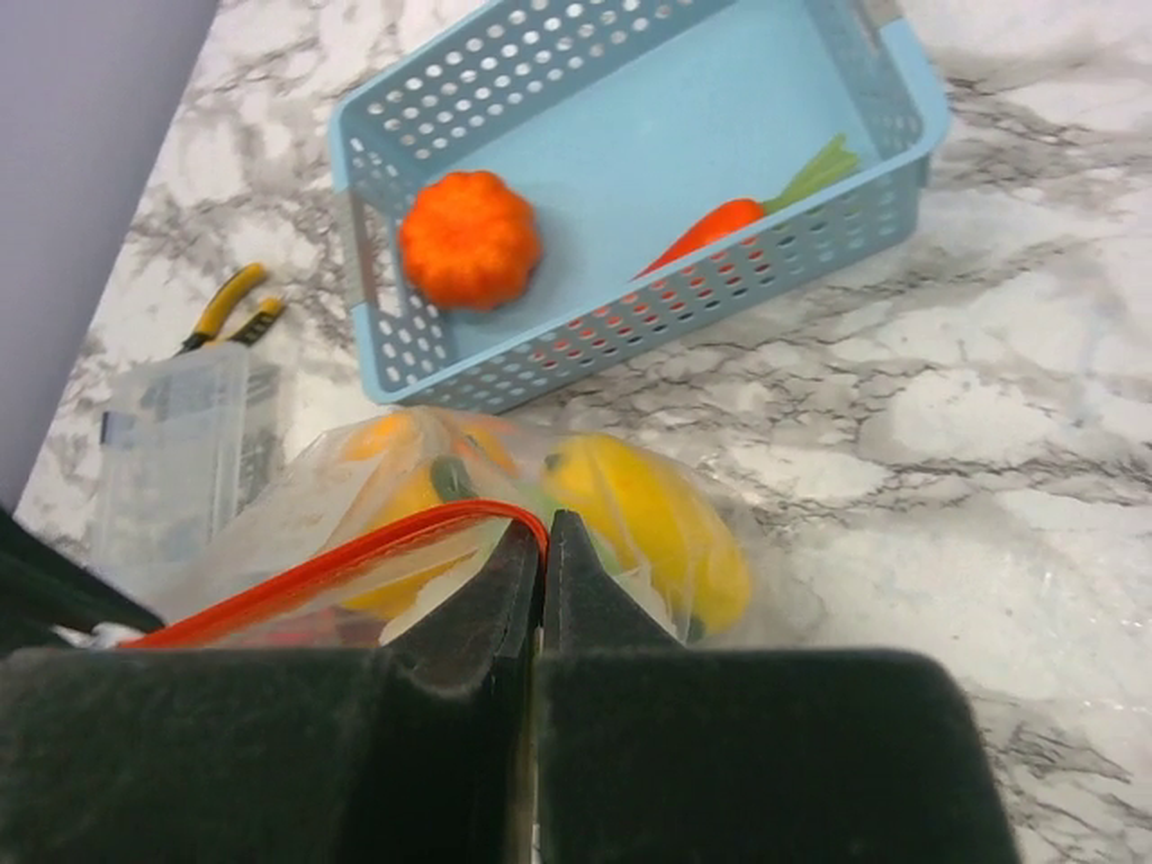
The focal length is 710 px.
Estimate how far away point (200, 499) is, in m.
0.483
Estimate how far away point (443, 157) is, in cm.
48.3
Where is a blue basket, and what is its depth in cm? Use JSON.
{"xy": [630, 116], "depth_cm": 43.6}
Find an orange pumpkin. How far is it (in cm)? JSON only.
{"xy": [470, 242], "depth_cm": 39.8}
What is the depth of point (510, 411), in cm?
42.9
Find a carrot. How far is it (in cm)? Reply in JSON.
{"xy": [834, 162], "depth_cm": 34.3}
